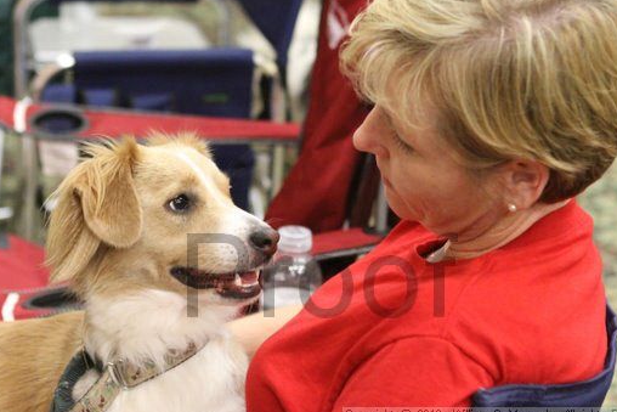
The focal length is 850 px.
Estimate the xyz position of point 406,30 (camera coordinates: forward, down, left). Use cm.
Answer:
(88, -18, -10)

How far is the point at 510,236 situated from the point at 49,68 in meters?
1.62

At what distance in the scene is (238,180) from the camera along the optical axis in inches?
85.4

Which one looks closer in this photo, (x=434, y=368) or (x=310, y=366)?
(x=434, y=368)

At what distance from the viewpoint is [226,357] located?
133 centimetres

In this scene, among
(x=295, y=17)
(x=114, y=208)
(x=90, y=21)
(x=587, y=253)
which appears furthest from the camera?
(x=90, y=21)

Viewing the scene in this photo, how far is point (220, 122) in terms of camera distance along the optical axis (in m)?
2.05

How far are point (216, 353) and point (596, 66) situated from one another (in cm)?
75

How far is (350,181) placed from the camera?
1884 millimetres

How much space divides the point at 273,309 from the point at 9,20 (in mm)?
1716

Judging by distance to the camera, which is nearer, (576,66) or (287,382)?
(576,66)

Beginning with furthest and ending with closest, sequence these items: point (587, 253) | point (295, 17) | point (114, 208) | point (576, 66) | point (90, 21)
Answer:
point (90, 21) > point (295, 17) > point (114, 208) > point (587, 253) > point (576, 66)

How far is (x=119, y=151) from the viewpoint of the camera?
1.31 m

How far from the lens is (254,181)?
2603mm

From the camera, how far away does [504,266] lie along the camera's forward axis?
0.91 m

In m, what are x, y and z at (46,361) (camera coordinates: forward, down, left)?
(1.36, 0.25, 0.42)

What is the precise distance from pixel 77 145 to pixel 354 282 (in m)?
1.08

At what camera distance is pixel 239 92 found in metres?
2.35

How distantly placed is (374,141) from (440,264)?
0.16 m

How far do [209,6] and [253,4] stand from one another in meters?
2.30

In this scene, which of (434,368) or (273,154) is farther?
(273,154)

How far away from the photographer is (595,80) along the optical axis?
2.71 feet

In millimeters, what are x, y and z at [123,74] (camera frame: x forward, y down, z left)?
(2292, -354, 500)
